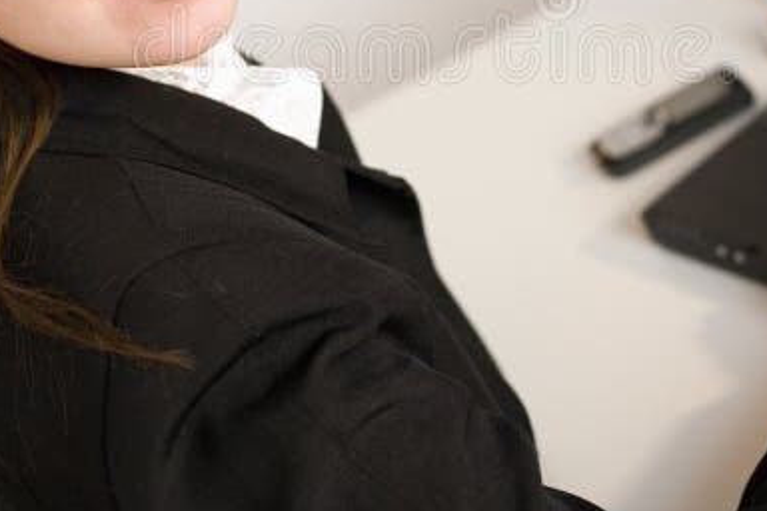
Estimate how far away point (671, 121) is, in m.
1.316
